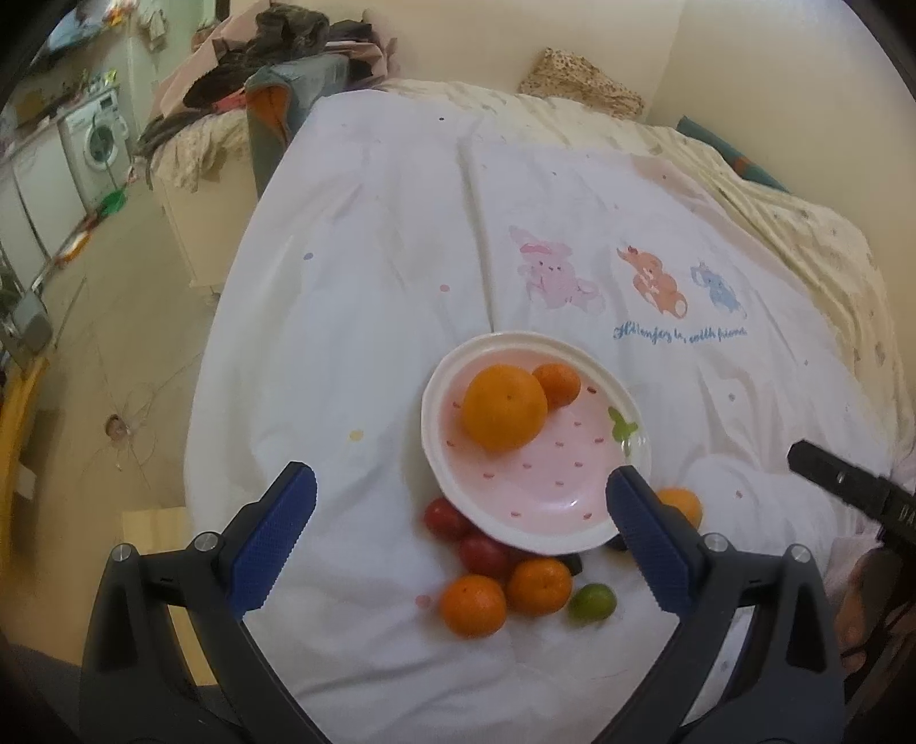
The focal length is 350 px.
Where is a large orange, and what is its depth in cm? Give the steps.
Location: (504, 409)
Edge pixels: (484, 448), (524, 369)
Size in pixels = √((524 - 484)² + (448 - 369)²) = 89 px
Real size ≈ 6.4 cm
Distance from the camera = focal length · real size / size in pixels = 350 · 6.4 / 89 = 25.2 cm
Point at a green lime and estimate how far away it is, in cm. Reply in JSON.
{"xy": [593, 602], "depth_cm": 18.6}
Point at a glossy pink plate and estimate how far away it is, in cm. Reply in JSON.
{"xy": [536, 497], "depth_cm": 25.3}
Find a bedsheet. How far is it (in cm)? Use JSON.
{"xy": [405, 230], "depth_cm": 39.6}
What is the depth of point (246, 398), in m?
0.238
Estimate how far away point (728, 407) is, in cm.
33.1
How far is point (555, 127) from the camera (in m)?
0.824
